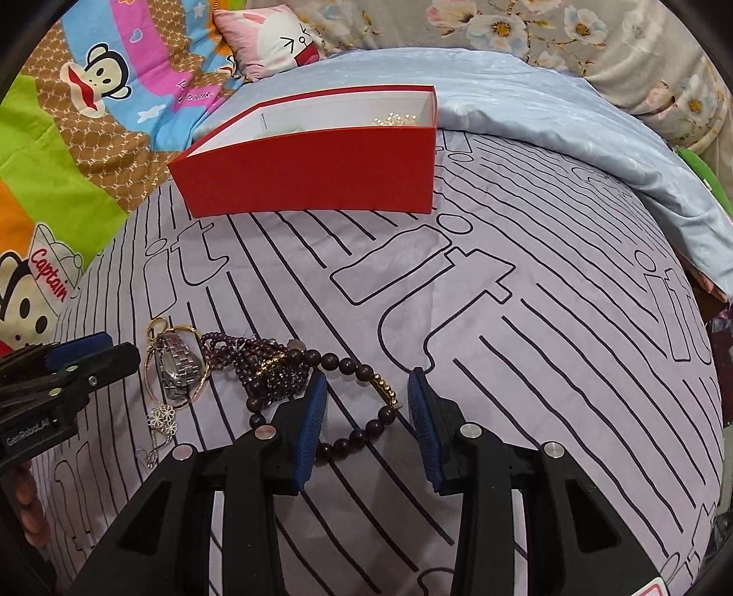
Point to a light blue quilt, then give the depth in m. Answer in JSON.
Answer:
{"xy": [549, 114], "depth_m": 0.280}

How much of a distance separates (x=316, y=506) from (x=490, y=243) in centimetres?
17.9

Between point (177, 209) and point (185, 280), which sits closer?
point (185, 280)

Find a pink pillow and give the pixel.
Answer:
(274, 41)

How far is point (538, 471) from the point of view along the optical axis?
0.196ft

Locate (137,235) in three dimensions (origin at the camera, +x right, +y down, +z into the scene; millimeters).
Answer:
(-264, -84, 237)

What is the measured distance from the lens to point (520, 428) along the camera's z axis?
10.7 cm

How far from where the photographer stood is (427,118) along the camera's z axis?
275mm

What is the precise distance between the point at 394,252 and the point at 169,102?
617 millimetres

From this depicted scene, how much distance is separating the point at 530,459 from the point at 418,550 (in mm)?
63

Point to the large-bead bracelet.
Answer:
[347, 364]

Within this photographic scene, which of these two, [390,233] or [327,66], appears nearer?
[390,233]

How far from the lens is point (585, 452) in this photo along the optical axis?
0.09 meters

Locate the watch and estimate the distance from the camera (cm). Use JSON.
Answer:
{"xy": [179, 361], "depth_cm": 13.3}

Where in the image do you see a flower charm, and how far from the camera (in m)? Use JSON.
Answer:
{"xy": [163, 417], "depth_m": 0.124}

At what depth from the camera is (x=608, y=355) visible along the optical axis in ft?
0.38

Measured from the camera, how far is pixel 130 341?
15.7cm

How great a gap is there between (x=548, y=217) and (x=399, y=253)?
5.15 inches

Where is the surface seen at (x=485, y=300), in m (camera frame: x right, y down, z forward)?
(0.065, -0.005, 0.148)

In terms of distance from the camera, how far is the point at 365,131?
14.9cm

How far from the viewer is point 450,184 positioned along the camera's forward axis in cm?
21.7

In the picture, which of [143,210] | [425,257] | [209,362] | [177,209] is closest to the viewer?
[209,362]
